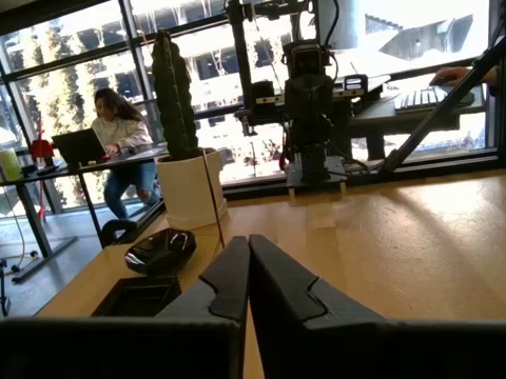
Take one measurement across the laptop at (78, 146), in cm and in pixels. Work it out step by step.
Real size ≈ 21.4 cm
Edges: (75, 132), (83, 165)
Size in pixels = √((83 − 75)² + (165 − 132)²) = 34 px
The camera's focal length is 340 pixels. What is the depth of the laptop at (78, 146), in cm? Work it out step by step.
Distance = focal length × real size ÷ size in pixels = 340 × 21.4 ÷ 34 = 214.0 cm
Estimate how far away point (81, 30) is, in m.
3.107
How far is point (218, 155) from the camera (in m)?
0.662
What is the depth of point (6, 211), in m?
3.448
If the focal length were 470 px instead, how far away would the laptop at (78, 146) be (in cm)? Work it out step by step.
Distance = focal length × real size ÷ size in pixels = 470 × 21.4 ÷ 34 = 295.8 cm
